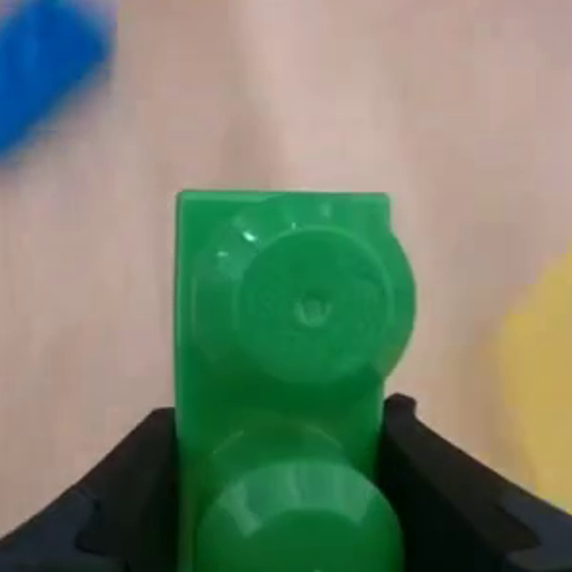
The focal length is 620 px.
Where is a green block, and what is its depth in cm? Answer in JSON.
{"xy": [285, 361], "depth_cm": 7.8}
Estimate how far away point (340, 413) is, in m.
0.083
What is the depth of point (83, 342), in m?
0.208
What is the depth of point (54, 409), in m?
0.201
